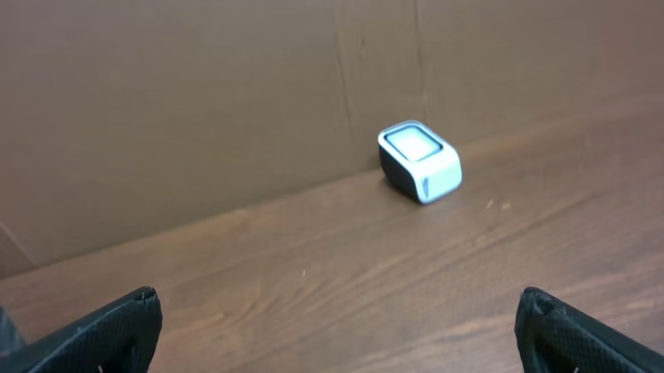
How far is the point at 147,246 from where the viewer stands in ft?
1.950

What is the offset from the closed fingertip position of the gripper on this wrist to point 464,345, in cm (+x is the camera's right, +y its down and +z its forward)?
(12.4, 11.5, 22.0)

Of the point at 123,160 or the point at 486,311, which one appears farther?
the point at 123,160

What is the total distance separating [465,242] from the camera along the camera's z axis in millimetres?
435

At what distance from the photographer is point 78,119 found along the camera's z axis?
1.773 ft

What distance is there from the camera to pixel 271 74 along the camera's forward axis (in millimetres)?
563

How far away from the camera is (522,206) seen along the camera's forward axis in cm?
47.6

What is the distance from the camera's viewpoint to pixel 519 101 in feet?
2.212

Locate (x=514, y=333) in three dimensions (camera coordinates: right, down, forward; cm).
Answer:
(4.6, 3.7, 8.6)

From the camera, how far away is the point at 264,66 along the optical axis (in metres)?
0.556

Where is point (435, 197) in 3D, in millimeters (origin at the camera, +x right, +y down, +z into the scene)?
(158, 15, 526)

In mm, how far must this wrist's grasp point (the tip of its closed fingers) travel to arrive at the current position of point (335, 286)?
332

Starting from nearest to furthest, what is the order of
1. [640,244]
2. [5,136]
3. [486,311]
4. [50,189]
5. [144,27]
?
[486,311] → [640,244] → [144,27] → [5,136] → [50,189]

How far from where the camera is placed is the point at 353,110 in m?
0.617

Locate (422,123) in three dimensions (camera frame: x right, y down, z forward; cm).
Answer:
(17.2, -12.5, 65.5)

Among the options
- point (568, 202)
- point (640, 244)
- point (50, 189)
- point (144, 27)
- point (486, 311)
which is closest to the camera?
point (486, 311)

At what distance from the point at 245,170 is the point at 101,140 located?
24.1cm

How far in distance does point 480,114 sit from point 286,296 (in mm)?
517

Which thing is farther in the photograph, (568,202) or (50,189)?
(50,189)

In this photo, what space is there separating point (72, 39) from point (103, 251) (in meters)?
0.357

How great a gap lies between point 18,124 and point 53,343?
661 mm

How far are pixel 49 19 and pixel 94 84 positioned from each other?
0.316 ft

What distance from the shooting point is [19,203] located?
0.583m

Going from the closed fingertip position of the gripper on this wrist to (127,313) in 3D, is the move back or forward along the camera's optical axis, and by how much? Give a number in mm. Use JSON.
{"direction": "back", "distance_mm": 21}

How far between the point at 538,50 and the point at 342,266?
55.9 centimetres

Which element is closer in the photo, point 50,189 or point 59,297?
point 59,297

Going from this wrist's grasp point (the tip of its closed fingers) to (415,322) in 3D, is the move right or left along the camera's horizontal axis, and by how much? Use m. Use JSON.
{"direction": "right", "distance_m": 0.085}
